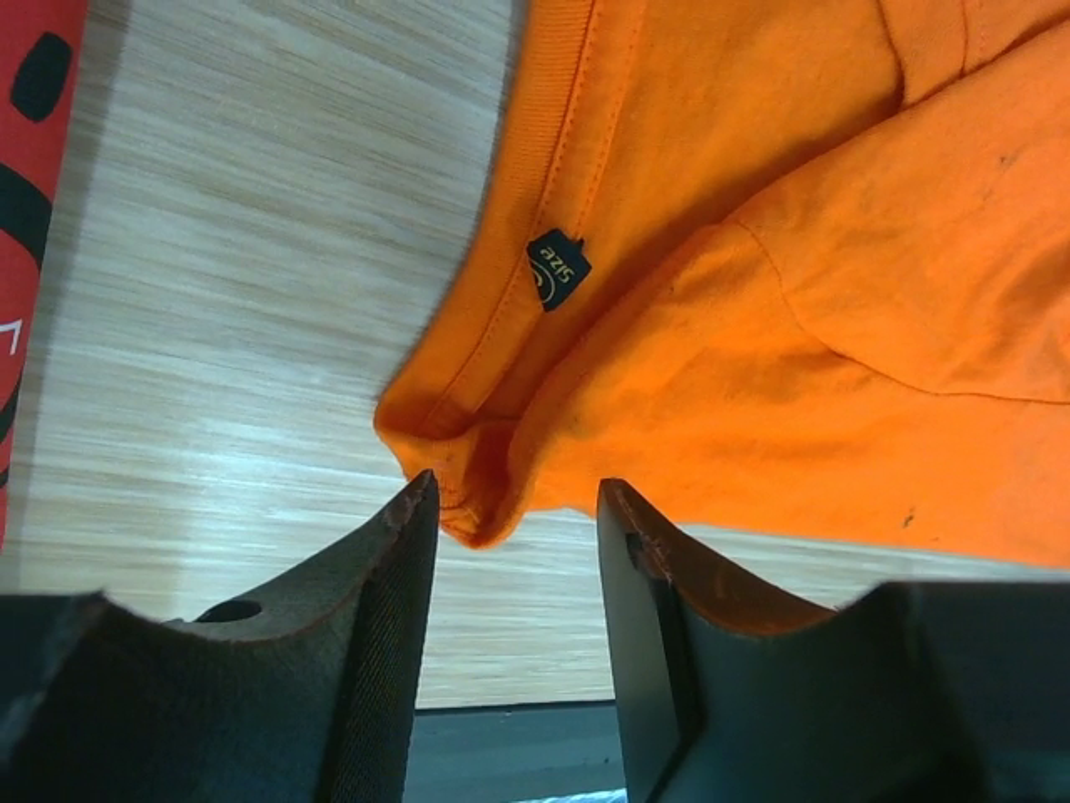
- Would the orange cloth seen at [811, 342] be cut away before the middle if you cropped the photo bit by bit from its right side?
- Yes.
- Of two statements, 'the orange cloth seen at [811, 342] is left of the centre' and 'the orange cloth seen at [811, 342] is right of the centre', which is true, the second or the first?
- The second.
